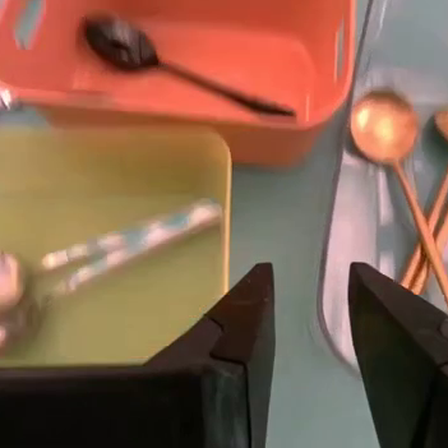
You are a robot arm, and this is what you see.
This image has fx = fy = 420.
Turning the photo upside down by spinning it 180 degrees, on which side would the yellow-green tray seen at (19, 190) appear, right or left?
right

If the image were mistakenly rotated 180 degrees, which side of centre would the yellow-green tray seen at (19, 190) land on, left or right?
right

